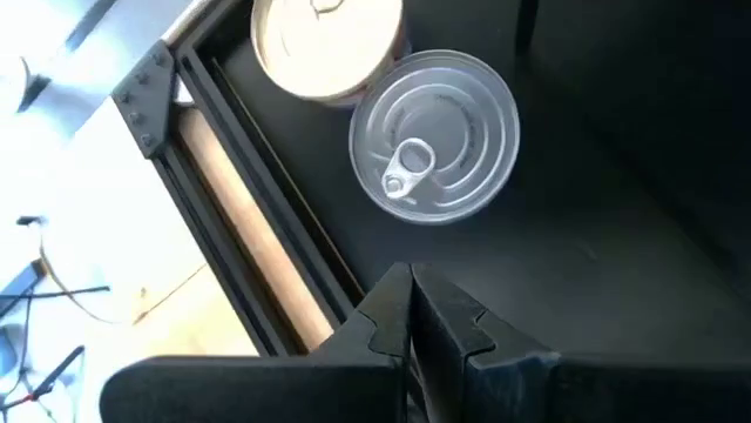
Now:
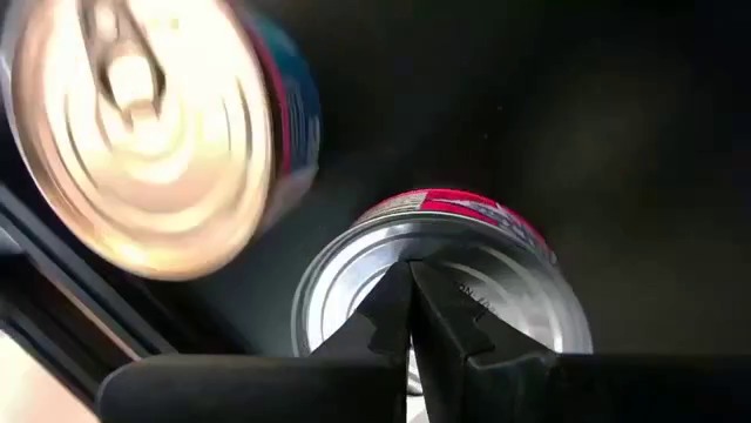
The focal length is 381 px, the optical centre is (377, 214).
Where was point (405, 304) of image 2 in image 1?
on the gripper
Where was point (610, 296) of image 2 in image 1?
[551, 205]
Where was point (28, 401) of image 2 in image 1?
[144, 252]
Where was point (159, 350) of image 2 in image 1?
[275, 206]
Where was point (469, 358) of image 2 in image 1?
on the gripper
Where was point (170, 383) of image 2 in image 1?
on the gripper
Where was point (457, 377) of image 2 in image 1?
on the gripper
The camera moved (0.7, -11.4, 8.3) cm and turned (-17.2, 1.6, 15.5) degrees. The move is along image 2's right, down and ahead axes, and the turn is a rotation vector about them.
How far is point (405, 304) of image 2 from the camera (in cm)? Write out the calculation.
Same point in image 1: it moves with the camera, so can't triangulate
Estimated depth ~ 7.7 cm
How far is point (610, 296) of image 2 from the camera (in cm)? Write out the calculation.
Same point in image 1: (551, 205)
Lens distortion: small
Without the rotation = (551, 205) rotated by (17.2, -1.6, -15.5) degrees = (525, 39)
Shift in y = 39 - 296 = -257 px
Pixels from centre = 39 - 214 = -175 px
Depth = (focal length * move down - pixels from centre * move ahead) / shift = (381 * (-11.4) - (-175) * 8.3) / (-257) = (-4343.4 - (-1452.5)) / (-257) = -2890.9 / (-257) = 11.2 cm
